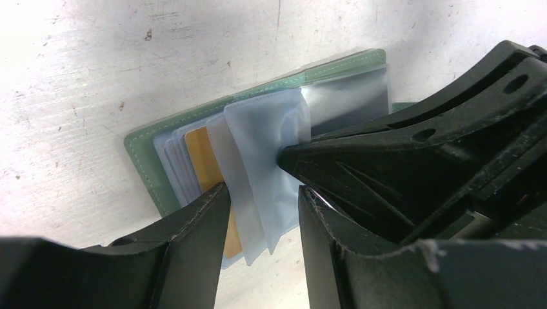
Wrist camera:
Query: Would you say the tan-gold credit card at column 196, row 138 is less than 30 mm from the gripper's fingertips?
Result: No
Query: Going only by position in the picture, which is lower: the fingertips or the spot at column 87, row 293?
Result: The spot at column 87, row 293
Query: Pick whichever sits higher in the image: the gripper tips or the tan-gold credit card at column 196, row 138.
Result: The tan-gold credit card at column 196, row 138
